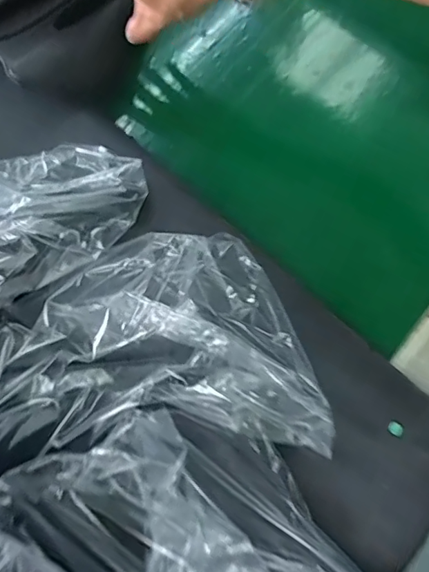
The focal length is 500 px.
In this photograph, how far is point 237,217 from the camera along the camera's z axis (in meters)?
0.803

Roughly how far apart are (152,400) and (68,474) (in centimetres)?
6.5

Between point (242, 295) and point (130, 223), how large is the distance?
0.108 meters

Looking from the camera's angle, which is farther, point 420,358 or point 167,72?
point 167,72

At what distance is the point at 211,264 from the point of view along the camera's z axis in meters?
0.406

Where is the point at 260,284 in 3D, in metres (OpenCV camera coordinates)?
(0.037, -0.004, 0.401)

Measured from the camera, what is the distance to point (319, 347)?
402mm

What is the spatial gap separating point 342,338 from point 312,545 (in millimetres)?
138

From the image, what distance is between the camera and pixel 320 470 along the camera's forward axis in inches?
15.41

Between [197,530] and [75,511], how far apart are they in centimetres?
8.0

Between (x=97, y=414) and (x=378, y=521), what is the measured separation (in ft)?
0.713

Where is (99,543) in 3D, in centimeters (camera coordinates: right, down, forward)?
(-6.3, 14.0, 32.0)

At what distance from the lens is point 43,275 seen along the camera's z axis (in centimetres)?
40.9

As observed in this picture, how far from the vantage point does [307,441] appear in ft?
1.223

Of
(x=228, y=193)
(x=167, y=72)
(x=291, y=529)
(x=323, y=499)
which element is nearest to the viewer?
(x=291, y=529)

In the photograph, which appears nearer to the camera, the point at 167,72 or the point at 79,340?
the point at 79,340

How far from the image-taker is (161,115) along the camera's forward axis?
2.116 ft

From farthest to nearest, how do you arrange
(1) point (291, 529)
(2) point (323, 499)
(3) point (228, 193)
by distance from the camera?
(3) point (228, 193) > (2) point (323, 499) > (1) point (291, 529)

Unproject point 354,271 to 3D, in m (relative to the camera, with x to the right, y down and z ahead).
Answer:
(0.238, -0.029, 0.839)

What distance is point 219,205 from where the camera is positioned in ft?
2.598

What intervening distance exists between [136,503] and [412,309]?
2.081 ft

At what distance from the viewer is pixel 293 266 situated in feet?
2.802

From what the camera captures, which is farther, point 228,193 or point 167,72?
point 228,193
